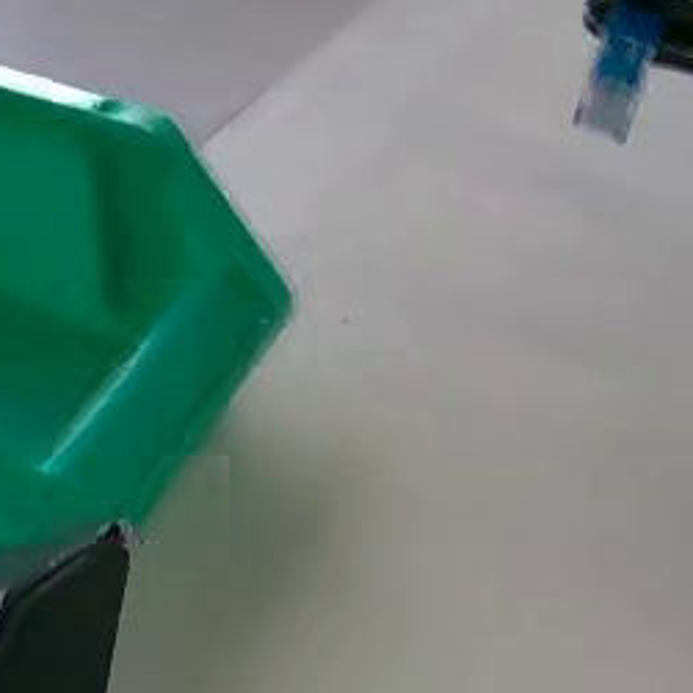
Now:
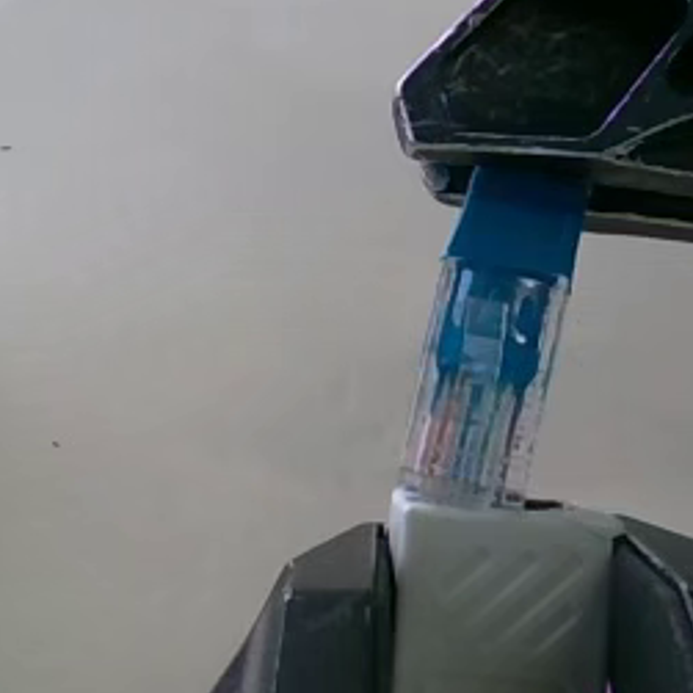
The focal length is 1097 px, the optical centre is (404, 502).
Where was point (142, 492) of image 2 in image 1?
[469, 485]
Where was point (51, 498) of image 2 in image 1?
[430, 481]
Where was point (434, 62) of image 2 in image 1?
moved
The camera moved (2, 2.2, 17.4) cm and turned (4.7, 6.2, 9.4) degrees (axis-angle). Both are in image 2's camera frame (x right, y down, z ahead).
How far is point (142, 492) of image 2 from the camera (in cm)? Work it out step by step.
Same point in image 1: (469, 485)
Lens distortion: small
Without the rotation = (469, 485) rotated by (-4.7, -6.2, -9.4) degrees = (354, 574)
Parallax in x = 354 − 142 = 212 px
Pixels from centre = 354 − 404 = -50 px
Depth = (focal length × move right − pixels from centre × move ahead) ÷ parallax = (1097 × 2 − (-50) × 17.4) ÷ 212 = (2194 − (-870)) ÷ 212 = 3064 ÷ 212 = 14.5 cm
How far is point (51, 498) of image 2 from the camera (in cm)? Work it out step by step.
Same point in image 1: (430, 481)
Lens distortion: small
Without the rotation = (430, 481) rotated by (-4.7, -6.2, -9.4) degrees = (315, 577)
Parallax in x = 315 − 51 = 264 px
Pixels from centre = 315 − 404 = -89 px
Depth = (focal length × move right − pixels from centre × move ahead) ÷ parallax = (1097 × 2 − (-89) × 17.4) ÷ 264 = (2194 − (-1548.6)) ÷ 264 = 3742.6 ÷ 264 = 14.2 cm
